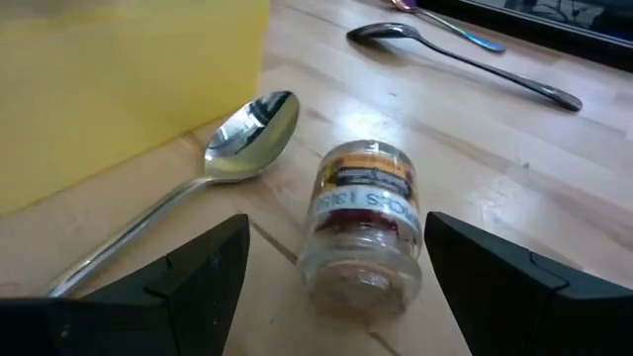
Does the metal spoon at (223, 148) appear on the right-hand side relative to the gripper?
no

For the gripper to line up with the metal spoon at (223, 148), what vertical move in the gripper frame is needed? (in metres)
The up/down offset of the metal spoon at (223, 148) from the tool axis, in the gripper's frame, is 0.013 m up.

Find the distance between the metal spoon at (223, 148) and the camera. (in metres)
The depth of the metal spoon at (223, 148) is 0.158 m.

